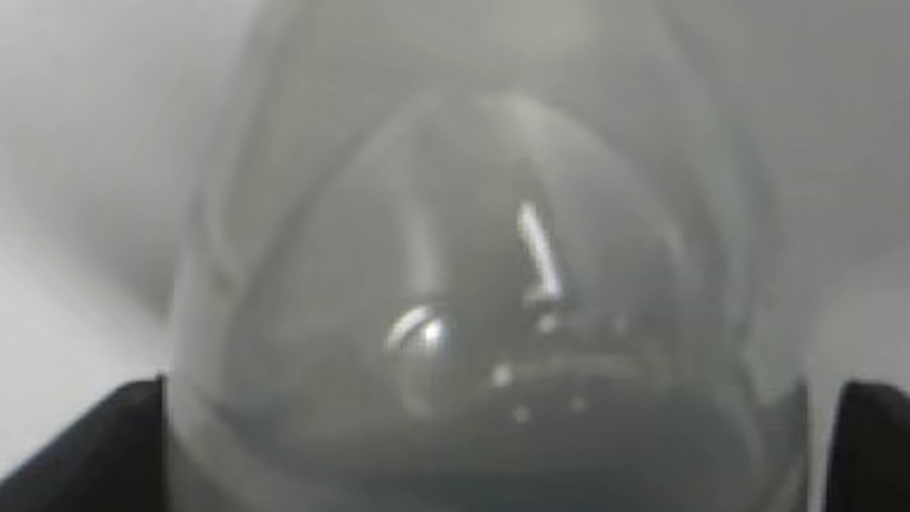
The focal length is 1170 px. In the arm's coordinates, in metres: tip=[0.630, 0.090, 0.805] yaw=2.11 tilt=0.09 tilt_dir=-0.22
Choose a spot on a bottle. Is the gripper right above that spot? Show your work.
Bottle: at (480, 341)
Spot straight below the gripper: (505, 404)
Gap right in the picture ≈ -0.003 m
Gap up in the picture ≈ 0.005 m
Picture right, in the arm's axes = (cos(yaw), sin(yaw)) = (cos(2.11), sin(2.11)) = (-0.513, 0.858)
Picture up, in the arm's axes = (-sin(yaw), cos(yaw)) = (-0.858, -0.513)
Move = gap right · picture right + gap up · picture up = -0.003 · (-0.513, 0.858) + 0.005 · (-0.858, -0.513) = (-0.003, -0.005) m
Goal = tip + move = (0.630, 0.090) + (-0.003, -0.005) = (0.627, 0.085) m
Length of the move = √((-0.003)² + (-0.005)²) = 0.006 m
Lined up (within 0.02 m)? 0.006 < 0.02, so yes
